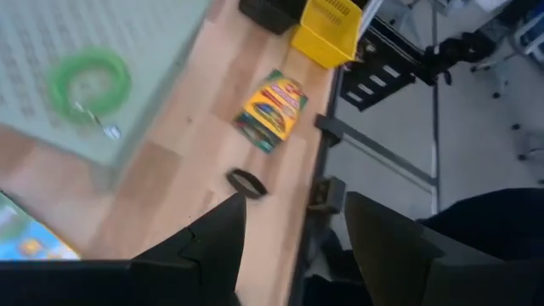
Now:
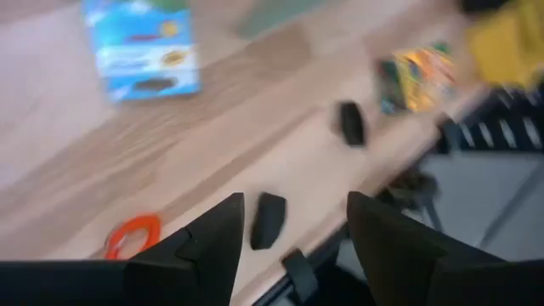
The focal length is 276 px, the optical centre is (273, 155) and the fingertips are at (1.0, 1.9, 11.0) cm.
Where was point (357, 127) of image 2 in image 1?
[251, 183]
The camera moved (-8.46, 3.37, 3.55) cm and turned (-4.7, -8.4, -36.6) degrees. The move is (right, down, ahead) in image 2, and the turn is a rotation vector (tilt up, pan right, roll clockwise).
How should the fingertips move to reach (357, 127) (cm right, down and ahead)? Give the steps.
Same point in image 1: (251, 183)
Lens distortion: small
Corrected for the turn = (251, 183) rotated by (4.7, 8.4, 36.6) degrees = (284, 156)
Disparity in x = 284 − 357 = -73 px
Pixels from centre = 284 − 273 = 11 px
Depth = (focal length × move right − pixels from centre × move ahead) / disparity = (276 × (-8.46) − 11 × 3.55) / (-73) = (-2334.96 − 39.05) / (-73) = -2374.01 / (-73) = 32.5 cm
Right of the camera = (x − centre x) × depth / focal length = (357 − 273) × 32.5 / 276 = 9.9 cm
Down from the camera = (y − centre y) × depth / focal length = (127 − 155) × 32.5 / 276 = -3.3 cm
From the fingertips = (right, down, depth) − fingertips = (9.9, -3.3, 32.5) − (1.0, 1.9, 11.0) = (8.9, -5.2, 21.5) cm
Between the fingers? no
